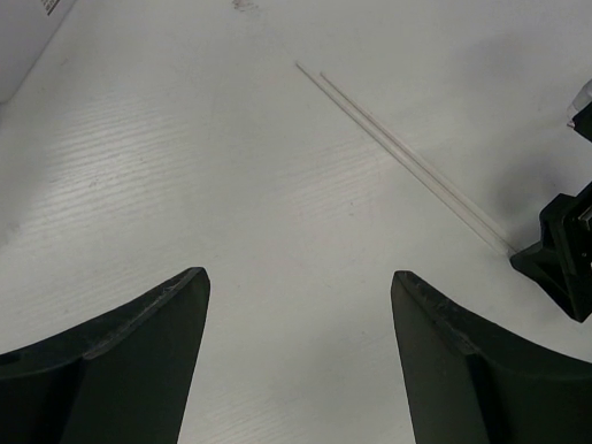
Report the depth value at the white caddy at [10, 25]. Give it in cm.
The camera is 25.7 cm from the white caddy at [10, 25].
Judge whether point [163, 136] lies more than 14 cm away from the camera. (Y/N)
Y
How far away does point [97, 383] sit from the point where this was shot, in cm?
Estimated at 7.8 cm.
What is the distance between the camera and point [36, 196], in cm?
That's 29.9 cm.
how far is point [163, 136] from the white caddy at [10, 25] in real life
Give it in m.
Around 0.104 m, point to point.
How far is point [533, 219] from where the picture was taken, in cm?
Estimated at 38.2 cm.
